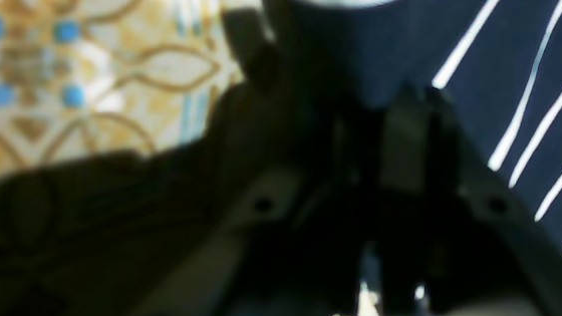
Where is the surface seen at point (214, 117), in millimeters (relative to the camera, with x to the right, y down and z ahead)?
(-10, -7, 94)

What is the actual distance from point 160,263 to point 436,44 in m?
0.068

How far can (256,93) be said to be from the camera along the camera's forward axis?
94 millimetres

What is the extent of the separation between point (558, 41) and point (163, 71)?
10.5 cm

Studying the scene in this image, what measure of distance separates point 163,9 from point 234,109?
0.019 metres

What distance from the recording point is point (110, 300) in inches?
3.68

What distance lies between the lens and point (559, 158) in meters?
0.157

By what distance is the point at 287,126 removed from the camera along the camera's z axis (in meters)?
0.096

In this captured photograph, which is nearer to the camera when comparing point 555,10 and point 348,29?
point 348,29

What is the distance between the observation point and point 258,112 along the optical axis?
0.095 meters

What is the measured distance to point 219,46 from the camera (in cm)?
9.0

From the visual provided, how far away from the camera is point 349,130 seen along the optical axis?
3.77 inches

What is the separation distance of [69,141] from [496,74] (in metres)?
0.094

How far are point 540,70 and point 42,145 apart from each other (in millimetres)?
116

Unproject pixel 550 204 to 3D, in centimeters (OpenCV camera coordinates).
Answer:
(8.7, 1.5, 16.3)

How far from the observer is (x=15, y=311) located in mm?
88

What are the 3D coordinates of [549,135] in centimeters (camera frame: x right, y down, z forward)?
(7.9, -0.7, 15.0)

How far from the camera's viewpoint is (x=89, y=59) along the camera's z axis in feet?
0.272

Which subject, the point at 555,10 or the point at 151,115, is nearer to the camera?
the point at 151,115

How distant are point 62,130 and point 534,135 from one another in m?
0.119
